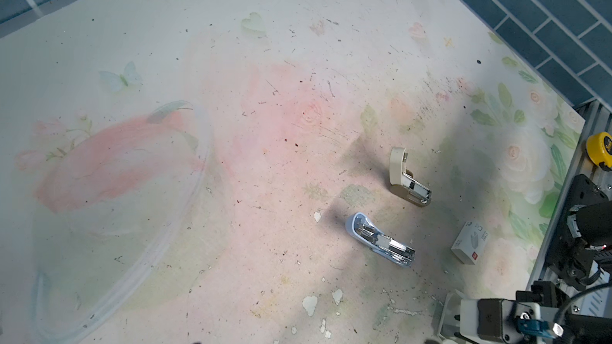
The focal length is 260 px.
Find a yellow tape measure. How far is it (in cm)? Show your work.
Position in the image: (602, 146)
Edges: (597, 134), (610, 170)
Span in pixels = sqrt((610 - 597)^2 + (170 - 134)^2) = 38 px
Actual span: about 6.8 cm
Depth = focal length * actual span / span in pixels = 260 * 6.8 / 38 = 46.5 cm
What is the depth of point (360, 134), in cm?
38.8
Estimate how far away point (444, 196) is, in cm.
39.6
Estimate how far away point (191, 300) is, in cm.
28.0
